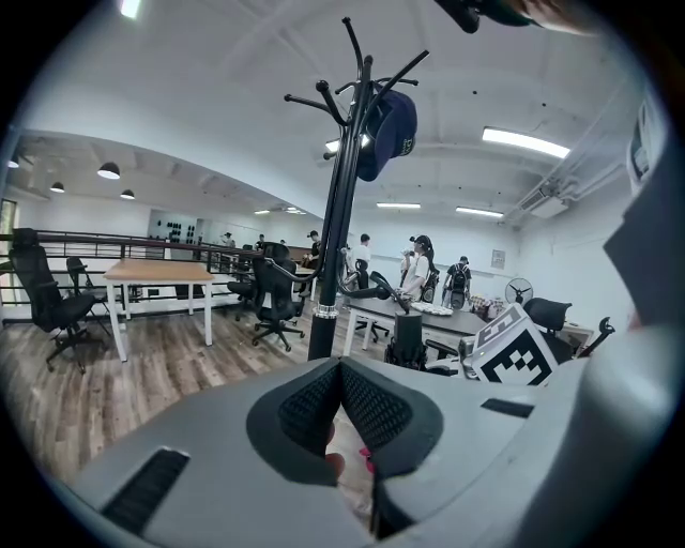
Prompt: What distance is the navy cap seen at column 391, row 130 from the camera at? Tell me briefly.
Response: Close to 0.25 m.

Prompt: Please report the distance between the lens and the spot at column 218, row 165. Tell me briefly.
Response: Looks like 1.86 m.

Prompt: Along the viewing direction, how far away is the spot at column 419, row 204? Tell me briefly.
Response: The spot at column 419, row 204 sits about 4.28 m away.

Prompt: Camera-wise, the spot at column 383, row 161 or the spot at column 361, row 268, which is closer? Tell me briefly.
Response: Closer: the spot at column 383, row 161

